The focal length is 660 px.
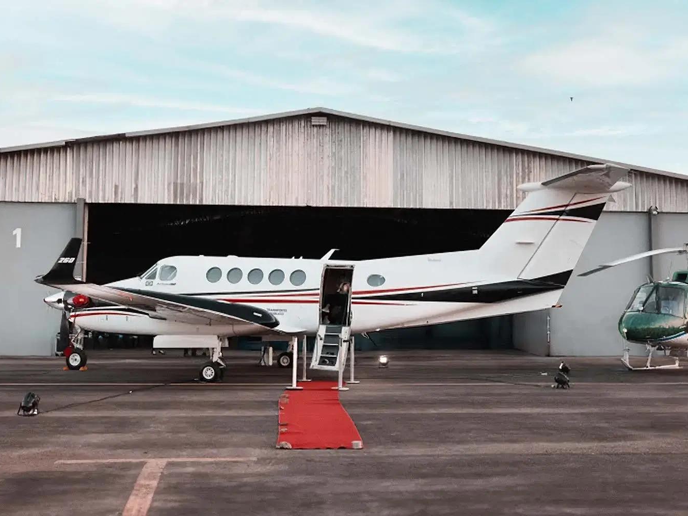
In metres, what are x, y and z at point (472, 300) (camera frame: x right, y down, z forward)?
(3.42, 1.14, 17.58)

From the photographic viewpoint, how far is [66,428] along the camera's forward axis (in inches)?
396

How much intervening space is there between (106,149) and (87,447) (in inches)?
774

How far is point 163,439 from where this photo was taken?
923cm

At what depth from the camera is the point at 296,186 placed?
86.1 ft

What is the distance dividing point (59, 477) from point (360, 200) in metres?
20.1

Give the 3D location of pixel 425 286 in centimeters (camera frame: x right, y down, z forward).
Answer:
(218, 76, 1774)

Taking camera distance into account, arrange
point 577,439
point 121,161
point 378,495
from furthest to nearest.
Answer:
point 121,161 → point 577,439 → point 378,495

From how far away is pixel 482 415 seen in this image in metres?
11.5

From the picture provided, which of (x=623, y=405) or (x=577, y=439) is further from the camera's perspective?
(x=623, y=405)

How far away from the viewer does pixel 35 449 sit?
28.0 ft

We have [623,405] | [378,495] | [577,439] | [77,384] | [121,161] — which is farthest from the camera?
[121,161]

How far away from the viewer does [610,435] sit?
978 centimetres

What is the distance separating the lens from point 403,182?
87.2 ft

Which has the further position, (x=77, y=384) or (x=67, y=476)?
(x=77, y=384)

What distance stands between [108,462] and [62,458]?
709 mm

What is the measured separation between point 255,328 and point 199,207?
46.2 ft

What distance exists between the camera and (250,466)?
767cm

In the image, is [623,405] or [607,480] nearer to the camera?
[607,480]

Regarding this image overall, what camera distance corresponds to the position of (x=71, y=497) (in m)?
6.39

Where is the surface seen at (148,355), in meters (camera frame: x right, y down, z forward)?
(-9.31, 4.63, 31.09)

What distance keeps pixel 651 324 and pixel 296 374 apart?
406 inches

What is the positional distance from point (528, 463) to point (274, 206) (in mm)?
19713
